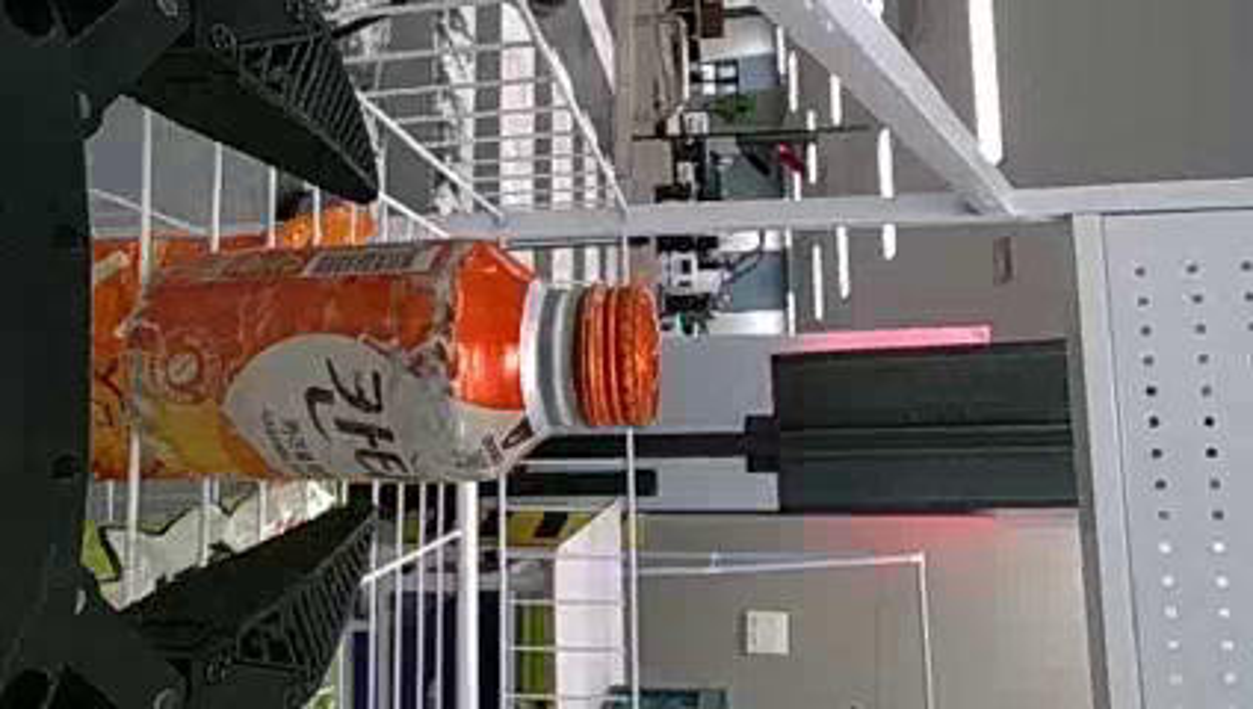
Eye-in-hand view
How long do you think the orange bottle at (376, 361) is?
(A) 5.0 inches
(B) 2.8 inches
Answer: (A)
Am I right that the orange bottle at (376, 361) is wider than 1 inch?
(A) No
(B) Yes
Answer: (B)
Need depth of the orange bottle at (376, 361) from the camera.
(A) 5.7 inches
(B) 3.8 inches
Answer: (A)
